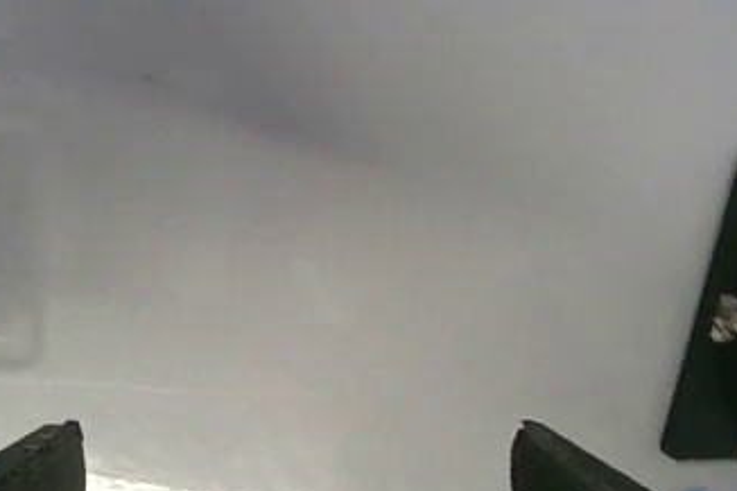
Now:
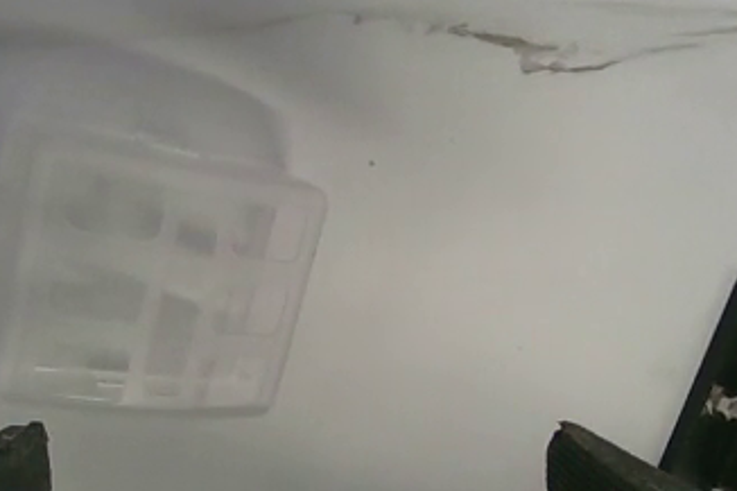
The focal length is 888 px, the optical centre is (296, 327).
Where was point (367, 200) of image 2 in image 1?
[153, 122]
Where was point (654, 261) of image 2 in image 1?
[594, 153]
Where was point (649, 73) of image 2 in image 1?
out of view
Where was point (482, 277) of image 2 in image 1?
[339, 195]
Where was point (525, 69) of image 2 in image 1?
out of view
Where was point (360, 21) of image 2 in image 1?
out of view
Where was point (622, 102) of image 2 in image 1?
out of view
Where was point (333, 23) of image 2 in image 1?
out of view
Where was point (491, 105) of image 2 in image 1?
out of view
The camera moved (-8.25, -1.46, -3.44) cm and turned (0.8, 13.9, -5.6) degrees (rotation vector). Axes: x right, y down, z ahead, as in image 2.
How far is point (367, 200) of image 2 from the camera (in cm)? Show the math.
Match in image 1: (153, 122)
Lens distortion: small
With the camera's turn undone = (153, 122) rotated by (-0.8, -13.9, 5.6) degrees = (-58, 96)
Disparity in x = -58 - 367 = -425 px
Pixels from centre = -58 - 296 = -354 px
Depth = (focal length * move right - pixels from centre * move ahead) / disparity = (888 * (-8.25) - (-354) * (-3.44)) / (-425) = (-7326 - 1217.76) / (-425) = -8543.76 / (-425) = 20.1 cm
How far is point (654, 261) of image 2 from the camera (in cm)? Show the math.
Match in image 1: (594, 153)
Lens distortion: small
With the camera's turn undone = (594, 153) rotated by (-0.8, -13.9, 5.6) degrees = (382, 192)
Disparity in x = 382 - 654 = -272 px
Pixels from centre = 382 - 296 = 86 px
Depth = (focal length * move right - pixels from centre * move ahead) / disparity = (888 * (-8.25) - 86 * (-3.44)) / (-272) = (-7326 - (-295.84)) / (-272) = -7030.16 / (-272) = 25.8 cm
